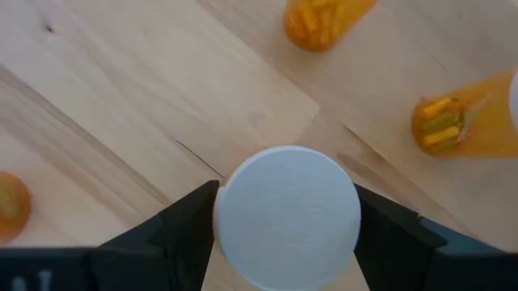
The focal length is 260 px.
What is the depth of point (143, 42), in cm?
14.3
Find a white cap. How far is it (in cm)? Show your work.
Position in the image: (286, 207)
Edges: (214, 218), (360, 218)
Span in pixels = 360 - 214 = 146 px
Real span: about 4.4 cm
Depth = focal length * real span / span in pixels = 260 * 4.4 / 146 = 7.8 cm
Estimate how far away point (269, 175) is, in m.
0.08
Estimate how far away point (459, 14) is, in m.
0.17
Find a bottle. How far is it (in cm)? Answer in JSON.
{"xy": [319, 19], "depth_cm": 13.4}
